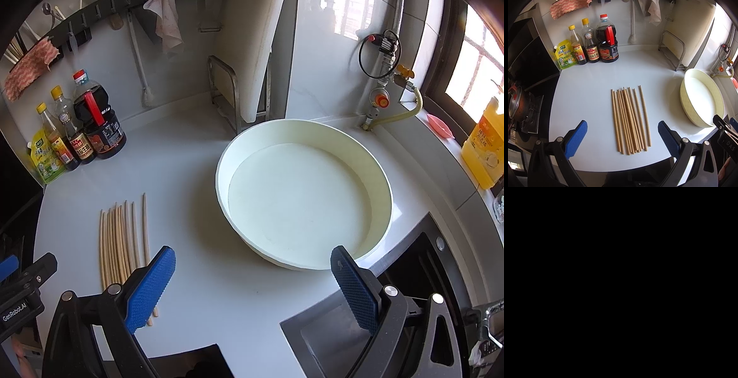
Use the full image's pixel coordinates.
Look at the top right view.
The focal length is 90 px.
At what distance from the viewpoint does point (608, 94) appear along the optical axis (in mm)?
350

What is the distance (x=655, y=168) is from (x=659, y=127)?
0.741ft

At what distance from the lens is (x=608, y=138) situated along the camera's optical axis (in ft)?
0.867

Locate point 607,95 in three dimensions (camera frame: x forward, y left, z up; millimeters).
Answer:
(346, 60, 3)

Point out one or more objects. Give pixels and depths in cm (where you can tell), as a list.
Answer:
- white counter (588, 94): 35.2 cm
- pot (516, 104)
- yellow pouch (565, 54): 40.3 cm
- cutting board (677, 49): 33.7 cm

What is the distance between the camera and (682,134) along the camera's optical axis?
9.85 inches

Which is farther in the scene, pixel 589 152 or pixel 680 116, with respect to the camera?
pixel 680 116

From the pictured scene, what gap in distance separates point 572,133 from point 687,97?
32.9 centimetres

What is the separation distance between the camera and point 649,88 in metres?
0.357

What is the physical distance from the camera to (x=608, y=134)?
270 mm

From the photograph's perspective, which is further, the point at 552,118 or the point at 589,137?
the point at 552,118

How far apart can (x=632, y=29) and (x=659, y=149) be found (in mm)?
573

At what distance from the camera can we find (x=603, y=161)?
22.3 cm

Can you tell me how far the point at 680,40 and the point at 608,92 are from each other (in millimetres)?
420

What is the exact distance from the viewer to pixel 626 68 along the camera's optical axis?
0.422m

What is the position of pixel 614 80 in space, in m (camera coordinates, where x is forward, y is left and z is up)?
(0.384, 0.037, 0.070)

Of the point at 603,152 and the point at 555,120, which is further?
the point at 555,120

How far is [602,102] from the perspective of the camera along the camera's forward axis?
1.086 ft
